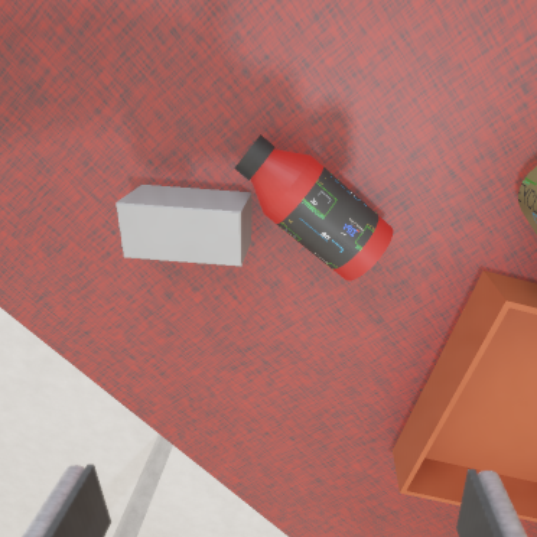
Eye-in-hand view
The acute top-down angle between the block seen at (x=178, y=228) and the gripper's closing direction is 5 degrees.
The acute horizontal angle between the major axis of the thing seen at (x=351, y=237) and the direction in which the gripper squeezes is 41 degrees.
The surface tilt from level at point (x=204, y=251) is 0 degrees.
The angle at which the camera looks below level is 63 degrees.
